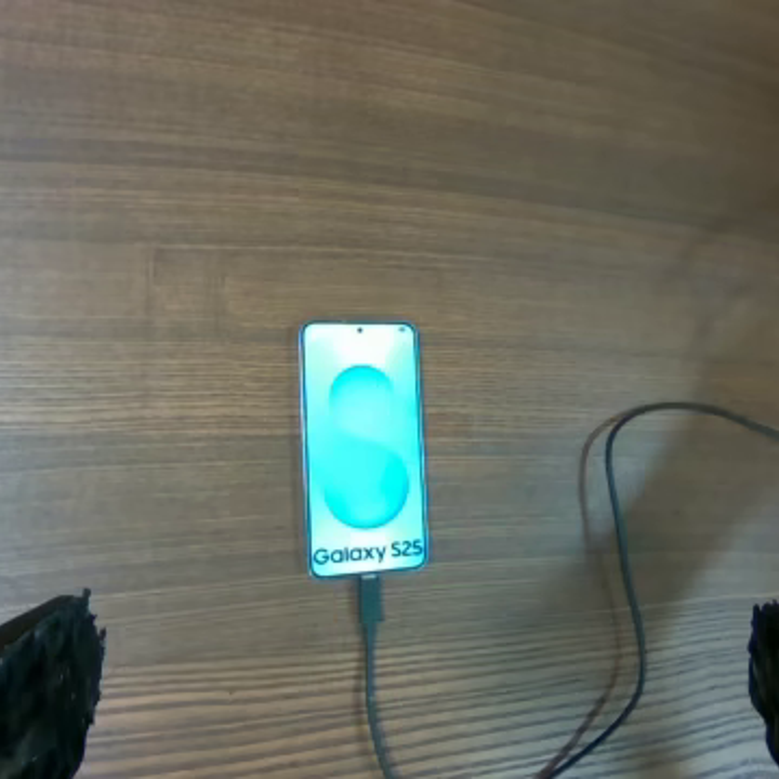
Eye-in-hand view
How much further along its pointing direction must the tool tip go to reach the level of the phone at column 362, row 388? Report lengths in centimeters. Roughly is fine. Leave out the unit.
30
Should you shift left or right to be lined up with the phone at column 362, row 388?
left
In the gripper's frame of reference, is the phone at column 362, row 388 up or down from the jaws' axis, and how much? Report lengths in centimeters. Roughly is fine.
11 down
